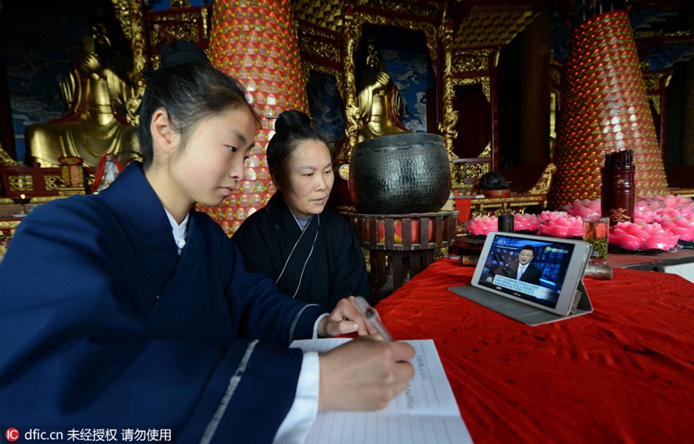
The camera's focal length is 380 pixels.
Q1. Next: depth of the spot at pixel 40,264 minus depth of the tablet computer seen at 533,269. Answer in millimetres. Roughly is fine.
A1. -220

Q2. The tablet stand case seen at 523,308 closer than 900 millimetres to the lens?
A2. Yes

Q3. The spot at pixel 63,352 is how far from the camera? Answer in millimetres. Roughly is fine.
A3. 429

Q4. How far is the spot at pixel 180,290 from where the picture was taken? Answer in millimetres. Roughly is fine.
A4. 653

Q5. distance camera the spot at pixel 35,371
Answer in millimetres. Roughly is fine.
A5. 425

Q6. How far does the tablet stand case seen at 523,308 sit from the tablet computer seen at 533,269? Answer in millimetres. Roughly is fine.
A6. 78

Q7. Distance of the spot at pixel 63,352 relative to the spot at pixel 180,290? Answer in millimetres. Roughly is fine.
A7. 229

